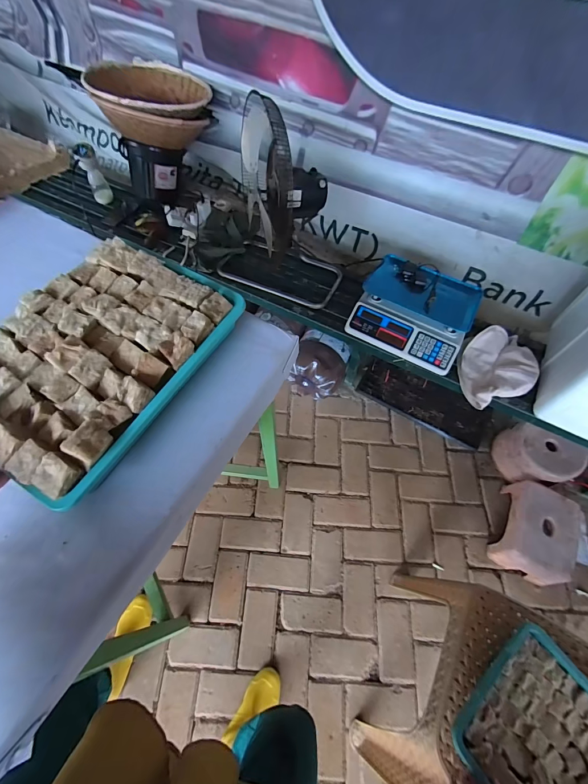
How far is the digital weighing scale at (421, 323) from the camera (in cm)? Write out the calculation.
Opposite edges: (363, 284), (469, 331)
True span: about 35.1 cm
Apparent span = sqrt((469 - 363)^2 + (331 - 284)^2) = 116 px
Focal length: about 330 px
Distance from the camera = focal length * true span / apparent span = 330 * 35.1 / 116 = 99.9 cm
